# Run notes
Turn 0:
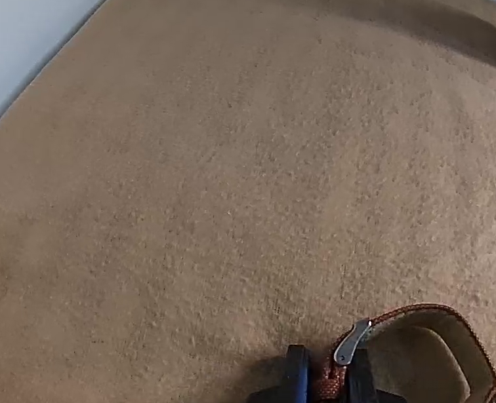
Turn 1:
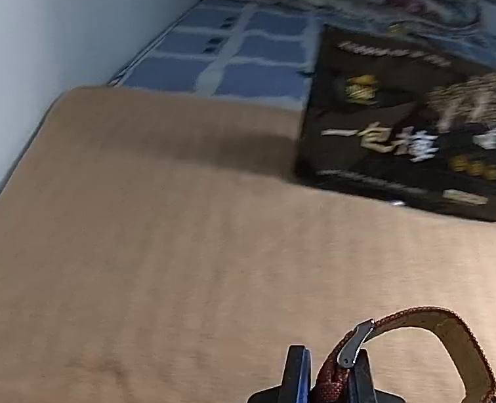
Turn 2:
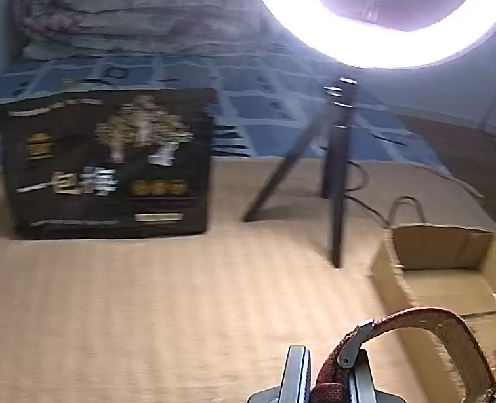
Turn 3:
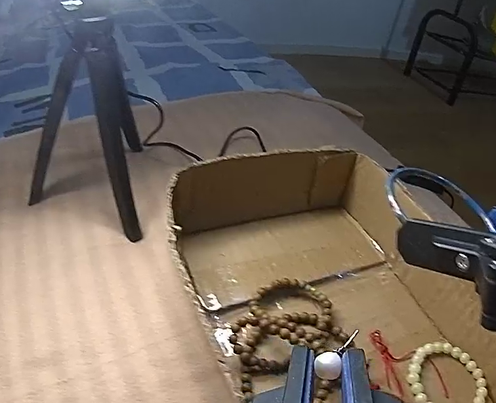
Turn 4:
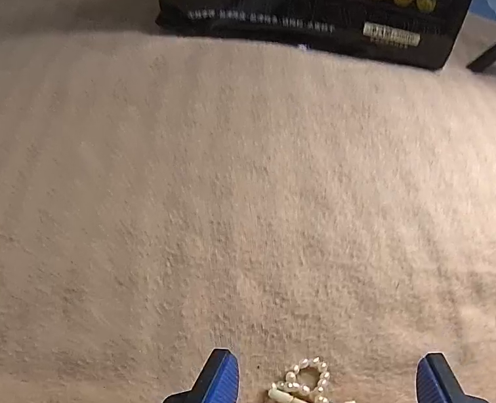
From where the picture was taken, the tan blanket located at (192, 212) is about 19.0cm away.
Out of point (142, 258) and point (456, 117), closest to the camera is point (142, 258).
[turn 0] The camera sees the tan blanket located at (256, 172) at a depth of 15.9cm.
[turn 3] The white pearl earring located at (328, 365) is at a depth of 11.2cm.
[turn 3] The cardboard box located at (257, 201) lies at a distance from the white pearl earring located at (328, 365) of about 22.8cm.
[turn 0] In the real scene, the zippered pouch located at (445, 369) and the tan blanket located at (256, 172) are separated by 10.0cm, point to point.
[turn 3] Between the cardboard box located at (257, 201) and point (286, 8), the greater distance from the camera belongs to point (286, 8).
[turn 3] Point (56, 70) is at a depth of 64.8cm.
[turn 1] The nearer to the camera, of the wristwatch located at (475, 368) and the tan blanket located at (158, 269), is the wristwatch.
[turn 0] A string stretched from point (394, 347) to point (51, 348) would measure 11.2cm.
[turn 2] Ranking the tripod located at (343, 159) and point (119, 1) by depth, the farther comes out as point (119, 1).
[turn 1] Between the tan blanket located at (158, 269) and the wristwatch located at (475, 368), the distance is 24.4cm.
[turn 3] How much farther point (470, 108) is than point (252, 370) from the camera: 140.2cm.
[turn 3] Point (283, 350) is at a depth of 24.6cm.
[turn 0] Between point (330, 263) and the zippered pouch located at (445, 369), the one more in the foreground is the zippered pouch located at (445, 369).
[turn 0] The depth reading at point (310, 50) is 21.4cm.
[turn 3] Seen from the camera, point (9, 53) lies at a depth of 72.9cm.
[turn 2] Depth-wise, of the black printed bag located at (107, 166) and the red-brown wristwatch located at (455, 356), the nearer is the red-brown wristwatch.
